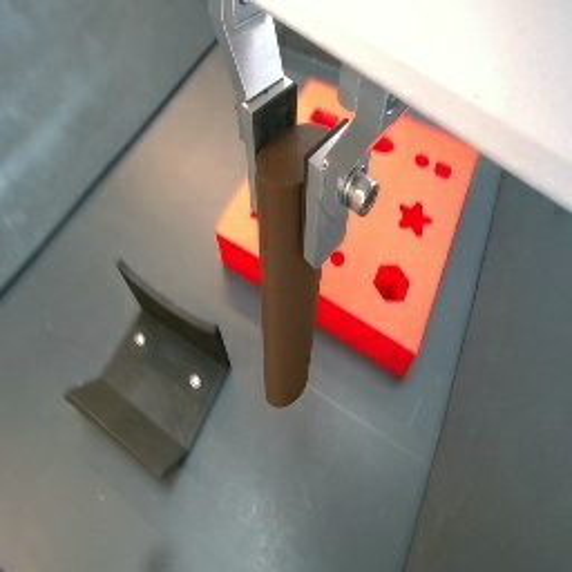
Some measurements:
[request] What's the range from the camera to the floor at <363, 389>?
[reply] about 0.356 m
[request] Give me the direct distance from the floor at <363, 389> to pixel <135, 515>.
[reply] about 0.235 m
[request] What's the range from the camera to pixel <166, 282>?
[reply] about 0.418 m
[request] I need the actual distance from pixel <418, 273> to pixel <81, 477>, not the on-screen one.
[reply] about 0.363 m
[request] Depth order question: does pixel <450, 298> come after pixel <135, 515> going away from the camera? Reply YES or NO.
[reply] YES
